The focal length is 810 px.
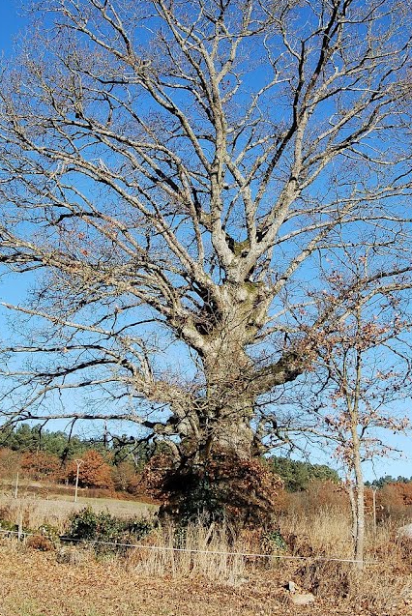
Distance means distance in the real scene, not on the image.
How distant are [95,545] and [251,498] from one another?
305 centimetres

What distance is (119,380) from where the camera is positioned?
50.7 ft

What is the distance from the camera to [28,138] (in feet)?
53.1

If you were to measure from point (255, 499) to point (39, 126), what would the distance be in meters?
8.53

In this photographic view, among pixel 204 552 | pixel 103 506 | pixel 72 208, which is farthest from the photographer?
pixel 103 506

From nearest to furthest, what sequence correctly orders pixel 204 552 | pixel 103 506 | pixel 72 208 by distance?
pixel 204 552, pixel 72 208, pixel 103 506

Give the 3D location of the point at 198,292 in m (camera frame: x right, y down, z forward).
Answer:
(-0.15, -0.33, 17.21)

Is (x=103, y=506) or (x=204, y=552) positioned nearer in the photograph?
(x=204, y=552)

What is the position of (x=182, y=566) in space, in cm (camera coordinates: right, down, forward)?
(-39, 433, 1399)

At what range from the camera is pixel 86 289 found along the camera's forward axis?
1534 cm

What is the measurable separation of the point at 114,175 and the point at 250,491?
6.93m

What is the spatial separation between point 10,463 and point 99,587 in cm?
1481

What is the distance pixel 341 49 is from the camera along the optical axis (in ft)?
55.3

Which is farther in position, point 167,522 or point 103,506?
point 103,506

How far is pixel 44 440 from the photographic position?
31124 millimetres

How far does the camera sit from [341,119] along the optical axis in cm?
1771

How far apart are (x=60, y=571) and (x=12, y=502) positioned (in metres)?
6.64

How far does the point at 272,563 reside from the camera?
1436 centimetres

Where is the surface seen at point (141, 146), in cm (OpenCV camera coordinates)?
(-136, -342, 1706)

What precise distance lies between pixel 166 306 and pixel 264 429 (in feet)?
10.2

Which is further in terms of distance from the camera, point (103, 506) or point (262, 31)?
point (103, 506)

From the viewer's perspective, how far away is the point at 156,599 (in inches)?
460

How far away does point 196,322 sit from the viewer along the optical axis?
16856 mm
